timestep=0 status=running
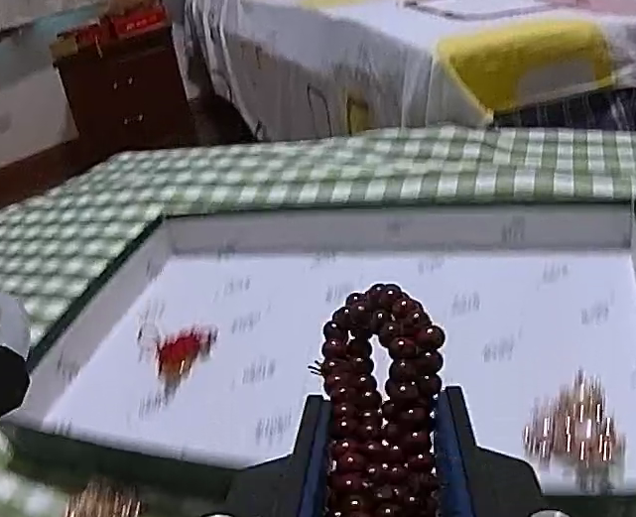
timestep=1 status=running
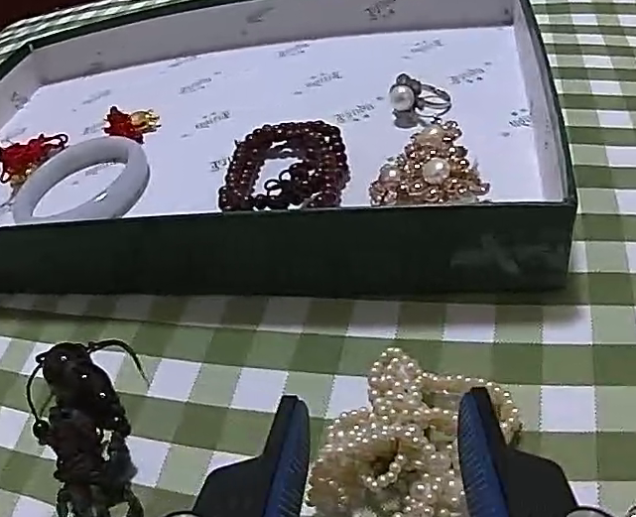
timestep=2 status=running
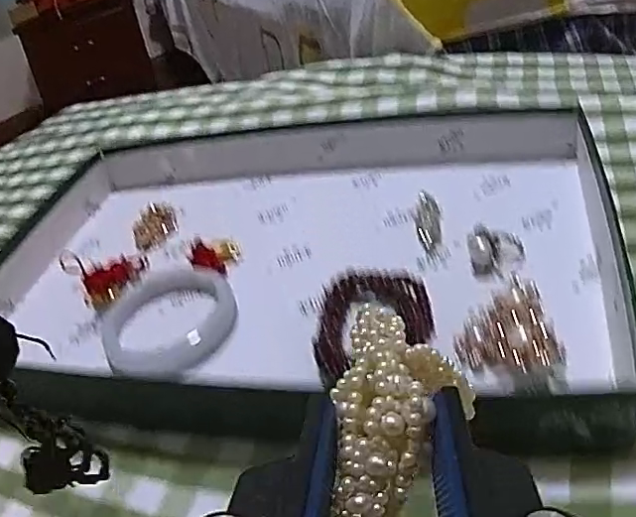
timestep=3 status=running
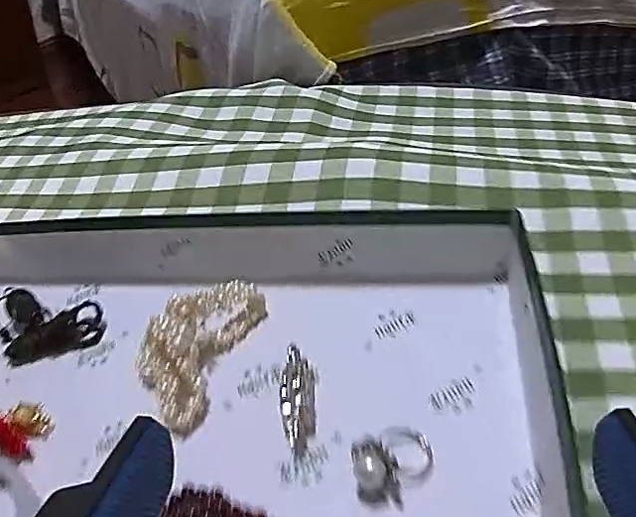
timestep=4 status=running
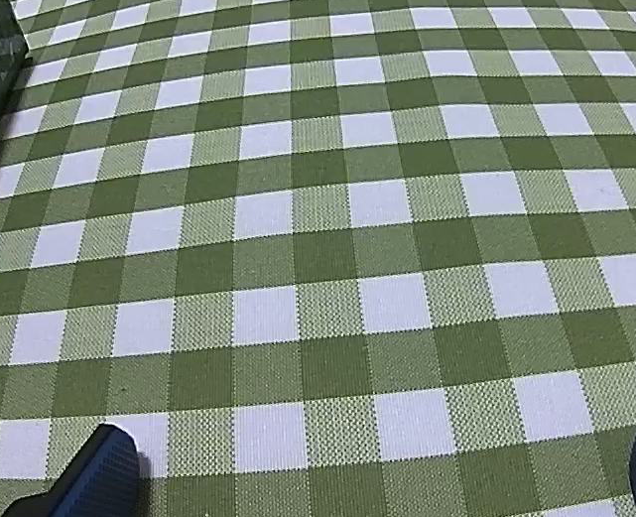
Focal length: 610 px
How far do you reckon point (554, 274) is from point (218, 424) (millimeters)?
82 mm
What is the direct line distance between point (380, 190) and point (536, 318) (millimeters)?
51 mm
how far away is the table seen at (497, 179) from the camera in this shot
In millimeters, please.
152 mm
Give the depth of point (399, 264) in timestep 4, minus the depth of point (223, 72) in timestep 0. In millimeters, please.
-1724 mm
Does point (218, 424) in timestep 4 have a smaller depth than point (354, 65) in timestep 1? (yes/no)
yes
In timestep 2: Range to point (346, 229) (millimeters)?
326 mm
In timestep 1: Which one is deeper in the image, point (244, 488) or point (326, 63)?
point (326, 63)
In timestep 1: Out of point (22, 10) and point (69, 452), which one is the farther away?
point (22, 10)
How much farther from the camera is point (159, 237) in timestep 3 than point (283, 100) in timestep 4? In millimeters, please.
90 mm
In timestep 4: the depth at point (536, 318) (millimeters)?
127 mm
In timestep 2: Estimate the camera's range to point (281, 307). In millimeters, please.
287 mm
